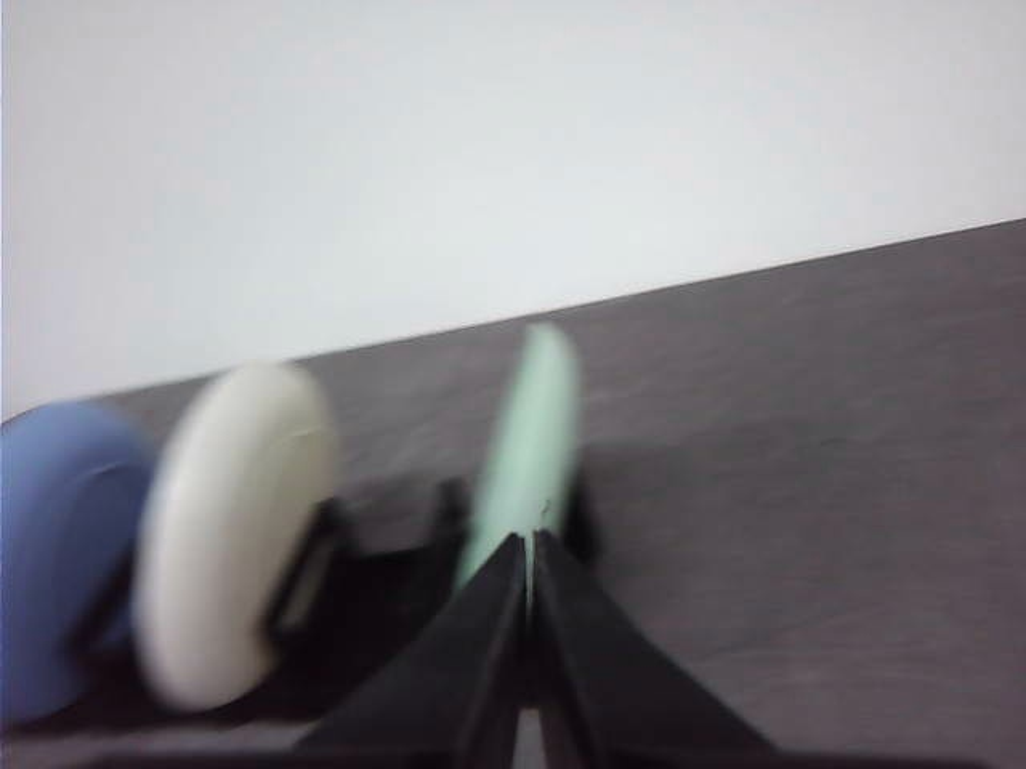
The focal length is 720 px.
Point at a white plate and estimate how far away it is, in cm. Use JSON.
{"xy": [233, 531], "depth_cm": 36.6}
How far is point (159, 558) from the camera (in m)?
0.339
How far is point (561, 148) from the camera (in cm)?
70.2
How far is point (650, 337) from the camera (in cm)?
68.2
